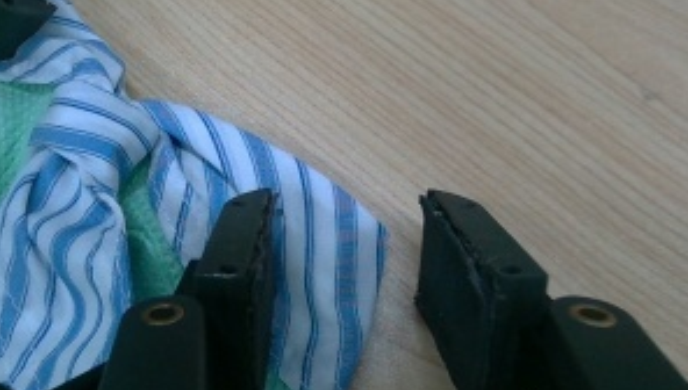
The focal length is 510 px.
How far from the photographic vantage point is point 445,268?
84mm

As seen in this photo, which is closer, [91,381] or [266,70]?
[91,381]

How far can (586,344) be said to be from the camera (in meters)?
0.063

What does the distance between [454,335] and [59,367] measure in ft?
0.213

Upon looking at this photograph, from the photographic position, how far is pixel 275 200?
0.091m

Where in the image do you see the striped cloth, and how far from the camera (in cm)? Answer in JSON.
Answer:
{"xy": [326, 235], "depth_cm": 9.2}

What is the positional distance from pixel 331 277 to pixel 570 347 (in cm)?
4.3

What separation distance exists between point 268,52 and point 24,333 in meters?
0.088

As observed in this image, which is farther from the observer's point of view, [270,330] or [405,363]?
[405,363]

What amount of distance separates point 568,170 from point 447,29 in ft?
0.159

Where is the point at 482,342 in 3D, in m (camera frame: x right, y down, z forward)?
(0.019, 0.021, 0.073)

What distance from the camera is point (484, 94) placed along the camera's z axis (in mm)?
131

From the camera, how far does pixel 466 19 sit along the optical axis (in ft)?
0.455

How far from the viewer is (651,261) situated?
0.116 meters

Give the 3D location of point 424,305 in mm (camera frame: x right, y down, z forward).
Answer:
(17, 24, 109)

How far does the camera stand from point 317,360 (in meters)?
0.102

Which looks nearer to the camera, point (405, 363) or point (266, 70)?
point (405, 363)

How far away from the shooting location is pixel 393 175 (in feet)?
0.400
